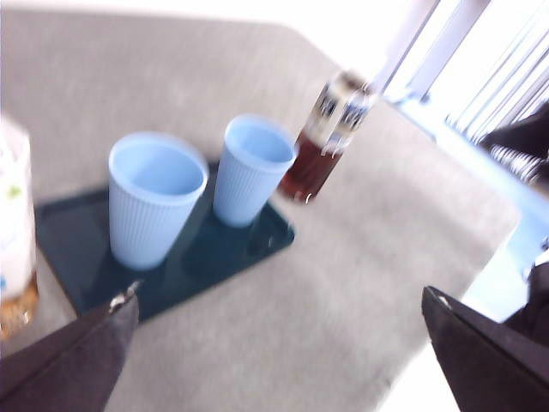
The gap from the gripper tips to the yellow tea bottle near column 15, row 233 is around 23 cm.
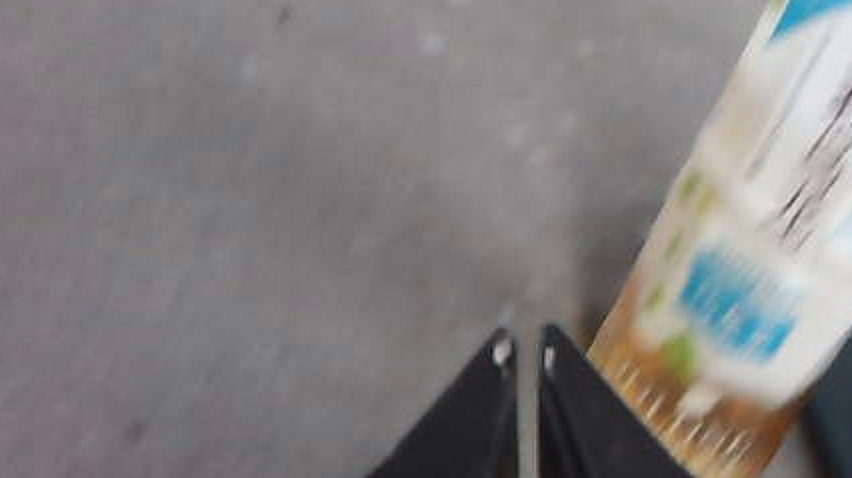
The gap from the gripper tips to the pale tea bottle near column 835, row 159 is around 12 cm.
